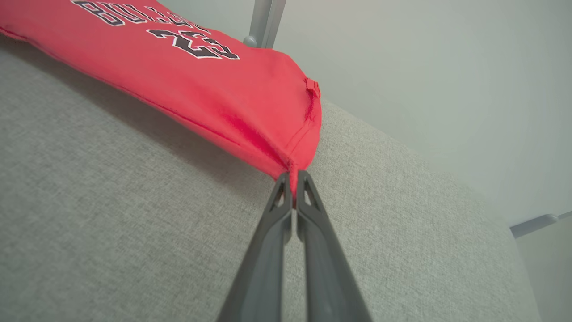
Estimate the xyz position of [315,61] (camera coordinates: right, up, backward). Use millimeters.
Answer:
(76, 253, -564)

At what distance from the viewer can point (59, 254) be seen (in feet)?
0.370

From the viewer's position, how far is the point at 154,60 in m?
0.183

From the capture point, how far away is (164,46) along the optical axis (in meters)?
0.204

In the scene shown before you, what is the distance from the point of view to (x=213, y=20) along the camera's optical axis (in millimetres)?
603

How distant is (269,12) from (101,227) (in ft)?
1.898

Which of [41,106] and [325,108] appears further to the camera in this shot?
[325,108]

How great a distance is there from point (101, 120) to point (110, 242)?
9.3 centimetres

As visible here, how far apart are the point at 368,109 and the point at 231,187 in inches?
20.85

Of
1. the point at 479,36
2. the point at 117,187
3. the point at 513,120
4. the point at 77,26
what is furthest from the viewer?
the point at 513,120

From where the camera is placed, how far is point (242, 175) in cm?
17.8

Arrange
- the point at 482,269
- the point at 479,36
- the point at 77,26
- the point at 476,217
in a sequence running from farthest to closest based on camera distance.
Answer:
the point at 479,36 > the point at 476,217 > the point at 482,269 > the point at 77,26

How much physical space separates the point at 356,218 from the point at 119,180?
7.23 inches

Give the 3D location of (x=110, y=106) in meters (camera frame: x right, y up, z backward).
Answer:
(-0.139, 0.042, -0.171)

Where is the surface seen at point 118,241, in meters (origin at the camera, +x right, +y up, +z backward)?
(-0.097, -0.047, -0.125)

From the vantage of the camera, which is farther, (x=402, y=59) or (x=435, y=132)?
(x=435, y=132)

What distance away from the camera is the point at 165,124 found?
0.587ft

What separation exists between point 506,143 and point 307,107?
1.956 ft

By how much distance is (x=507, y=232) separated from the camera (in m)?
0.290

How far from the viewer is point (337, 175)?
0.216 meters

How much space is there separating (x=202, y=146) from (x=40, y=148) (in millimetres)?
102

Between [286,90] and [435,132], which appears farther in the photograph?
[435,132]

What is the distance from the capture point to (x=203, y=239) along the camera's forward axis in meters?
0.142
